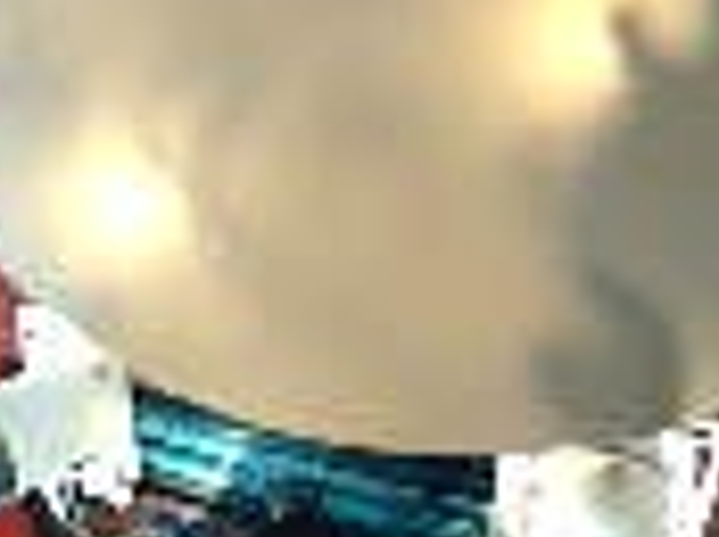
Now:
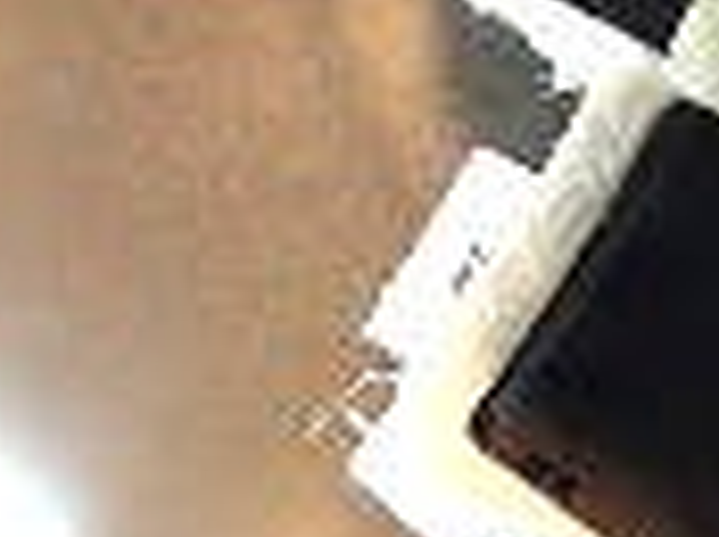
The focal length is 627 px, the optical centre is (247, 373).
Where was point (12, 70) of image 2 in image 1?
out of view
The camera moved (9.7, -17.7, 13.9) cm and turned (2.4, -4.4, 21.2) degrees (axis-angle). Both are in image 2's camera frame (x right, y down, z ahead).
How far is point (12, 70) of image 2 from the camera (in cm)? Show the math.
Same point in image 1: out of view, so can't triangulate
Estimated depth ≈ 9.2 cm
